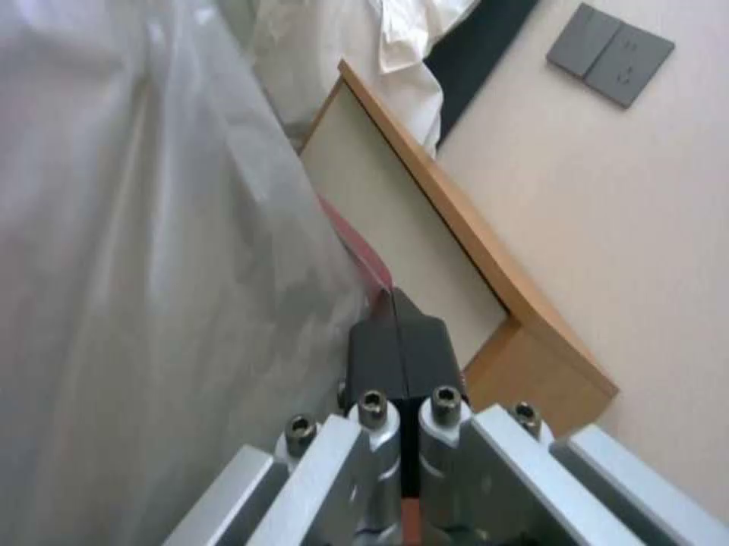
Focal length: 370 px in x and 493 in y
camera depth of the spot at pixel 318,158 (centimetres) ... 50.9
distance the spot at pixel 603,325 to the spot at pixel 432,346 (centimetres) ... 51.8
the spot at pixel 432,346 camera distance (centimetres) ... 11.2
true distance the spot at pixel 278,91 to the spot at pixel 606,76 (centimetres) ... 52.5
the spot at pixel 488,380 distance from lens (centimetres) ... 29.7
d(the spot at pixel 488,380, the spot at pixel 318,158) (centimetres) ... 32.5
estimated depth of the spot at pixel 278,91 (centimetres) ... 55.8
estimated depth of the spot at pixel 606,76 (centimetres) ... 59.3
